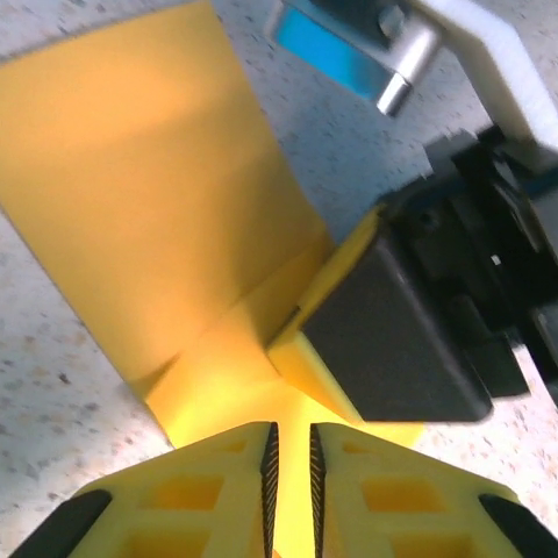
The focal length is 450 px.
| gap fingertips the paper located at (138, 174) (mm) | 105 |
